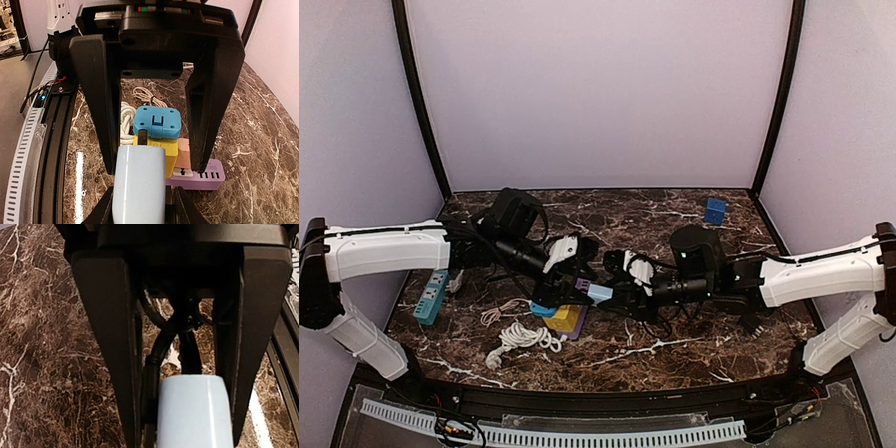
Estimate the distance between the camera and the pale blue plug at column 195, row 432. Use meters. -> 0.084 m
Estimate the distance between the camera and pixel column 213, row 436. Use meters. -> 0.082 m
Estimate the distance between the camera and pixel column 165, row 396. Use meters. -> 0.097 m
